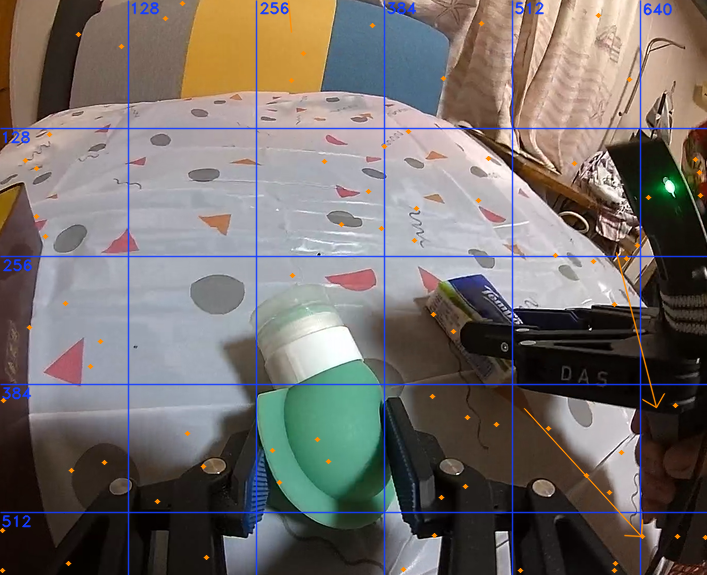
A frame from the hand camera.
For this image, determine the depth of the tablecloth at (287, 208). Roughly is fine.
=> 254 millimeters.
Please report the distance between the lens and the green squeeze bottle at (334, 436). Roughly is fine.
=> 88 millimeters.
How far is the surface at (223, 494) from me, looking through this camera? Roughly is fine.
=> 61 millimeters.
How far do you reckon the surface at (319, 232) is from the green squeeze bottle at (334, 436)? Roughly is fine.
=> 174 millimeters.
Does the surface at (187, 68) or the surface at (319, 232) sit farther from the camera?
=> The surface at (187, 68).
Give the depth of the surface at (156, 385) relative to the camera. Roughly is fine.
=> 115 millimeters.
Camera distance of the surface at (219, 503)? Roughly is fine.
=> 58 millimeters.
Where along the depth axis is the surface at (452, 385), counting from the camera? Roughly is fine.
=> 166 millimeters.
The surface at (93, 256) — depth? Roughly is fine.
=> 158 millimeters.
